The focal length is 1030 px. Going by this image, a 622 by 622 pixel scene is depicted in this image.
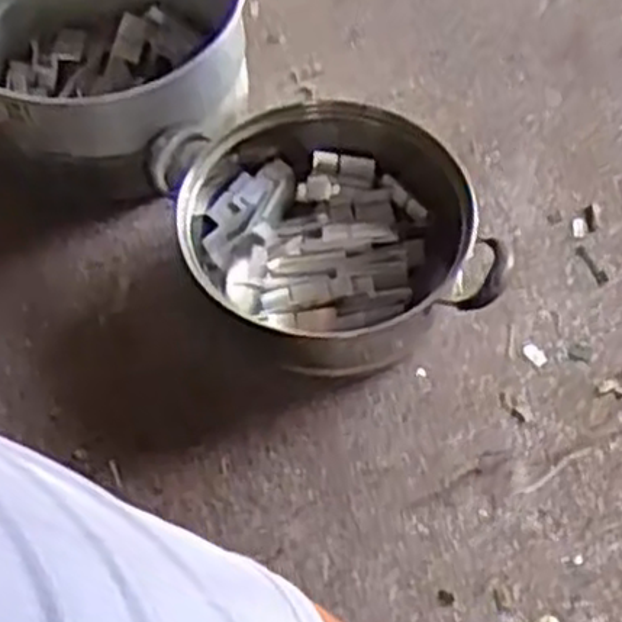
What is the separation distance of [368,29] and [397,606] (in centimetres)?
73.8

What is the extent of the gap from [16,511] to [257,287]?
79.8cm

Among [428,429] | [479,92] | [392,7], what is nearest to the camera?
[428,429]

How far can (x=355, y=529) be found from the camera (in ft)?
2.910

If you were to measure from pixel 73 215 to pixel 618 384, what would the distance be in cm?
60.3

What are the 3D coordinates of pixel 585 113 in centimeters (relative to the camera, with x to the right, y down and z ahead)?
(30.7, -22.1, 116.1)

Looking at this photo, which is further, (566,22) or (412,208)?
(566,22)

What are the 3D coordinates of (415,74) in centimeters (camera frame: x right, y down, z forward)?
(11.6, -25.8, 115.7)

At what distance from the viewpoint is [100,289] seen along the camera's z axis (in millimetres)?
1048

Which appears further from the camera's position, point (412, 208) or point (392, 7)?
point (392, 7)

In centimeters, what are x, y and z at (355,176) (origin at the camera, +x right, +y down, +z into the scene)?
(4.7, -13.9, 108.6)

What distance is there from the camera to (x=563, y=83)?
3.890ft

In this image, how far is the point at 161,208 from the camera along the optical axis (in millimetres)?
1093

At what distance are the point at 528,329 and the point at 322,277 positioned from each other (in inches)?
8.18

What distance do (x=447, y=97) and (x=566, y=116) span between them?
5.36 inches

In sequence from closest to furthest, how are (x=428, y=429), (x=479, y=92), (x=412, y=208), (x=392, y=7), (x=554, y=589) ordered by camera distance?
(x=554, y=589), (x=428, y=429), (x=412, y=208), (x=479, y=92), (x=392, y=7)

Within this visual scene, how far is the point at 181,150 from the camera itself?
104.8 cm

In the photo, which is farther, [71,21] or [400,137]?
[71,21]

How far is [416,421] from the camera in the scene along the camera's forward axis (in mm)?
947

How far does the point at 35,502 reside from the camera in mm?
227

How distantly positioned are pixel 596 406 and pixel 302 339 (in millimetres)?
284

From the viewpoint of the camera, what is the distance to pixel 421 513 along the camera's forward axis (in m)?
0.895

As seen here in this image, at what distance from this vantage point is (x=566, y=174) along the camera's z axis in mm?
1116
